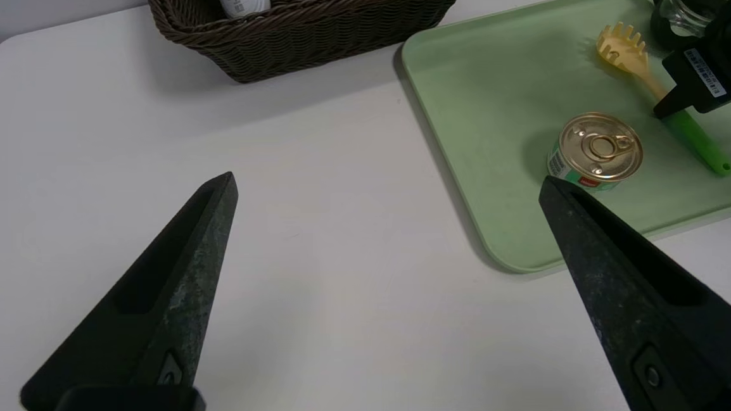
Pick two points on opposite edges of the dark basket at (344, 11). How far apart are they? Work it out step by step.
Actual size ≈ 26.4 cm
Edge pixels: (157, 26), (433, 26)
Size in pixels = 433 - 157 = 276 px
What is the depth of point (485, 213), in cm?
34.8
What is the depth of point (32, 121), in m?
0.419
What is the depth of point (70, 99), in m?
0.429
